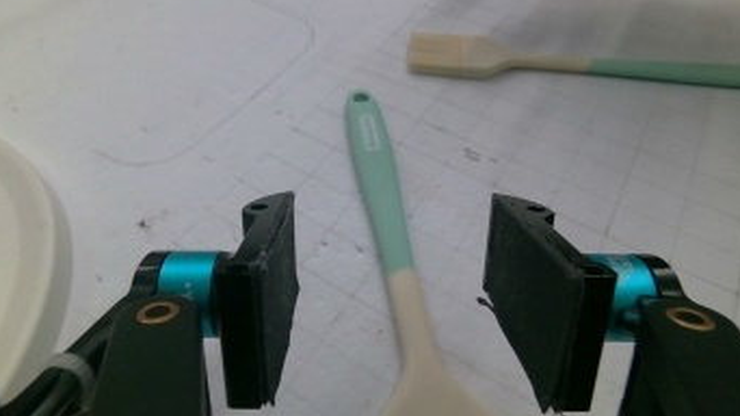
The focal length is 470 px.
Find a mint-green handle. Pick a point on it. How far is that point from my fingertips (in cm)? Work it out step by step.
Where the fingertips would meet: at (386, 238), depth ≈ 11.4 cm
Mint-green handle: at (366, 131), depth ≈ 21.9 cm
Forward = object depth − fingertip depth = 21.9 − 11.4 = 10.5 cm
Right of the fingertips ≈ 0.0 cm
Down from the fingertips ≈ -4.3 cm
Distance = √(forward² + right² + down²) = √(10.5² + 0.0² + (-4.3)²) = 11.3 cm
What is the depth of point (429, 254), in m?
0.182
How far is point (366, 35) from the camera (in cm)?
27.6
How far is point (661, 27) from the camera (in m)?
0.283
